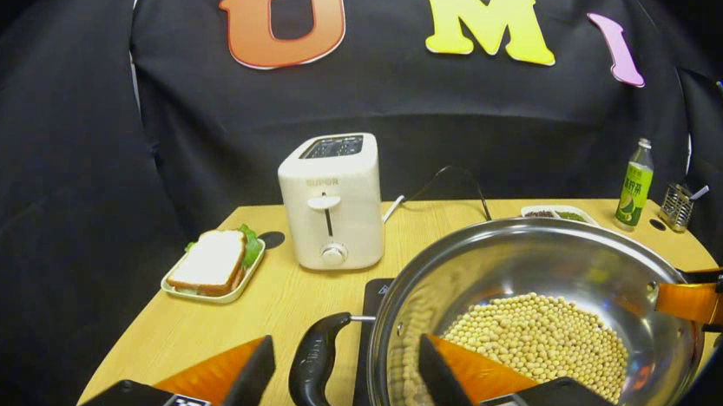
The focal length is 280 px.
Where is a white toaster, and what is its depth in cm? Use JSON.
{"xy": [330, 170], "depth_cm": 30.3}
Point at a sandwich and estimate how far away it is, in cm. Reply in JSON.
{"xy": [221, 254], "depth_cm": 34.5}
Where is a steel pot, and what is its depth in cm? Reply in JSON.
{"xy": [507, 257], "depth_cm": 21.9}
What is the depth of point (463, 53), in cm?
45.5
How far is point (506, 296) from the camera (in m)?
0.223
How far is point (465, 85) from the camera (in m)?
0.491
